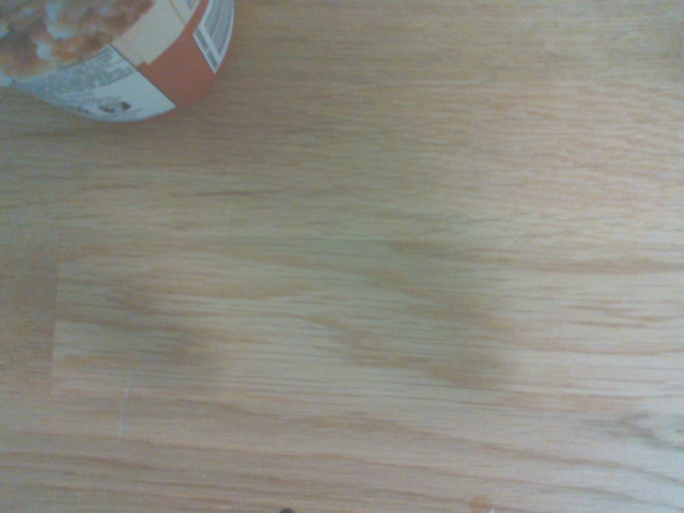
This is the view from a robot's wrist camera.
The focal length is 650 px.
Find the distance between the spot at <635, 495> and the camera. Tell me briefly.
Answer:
Roughly 25.0 cm.
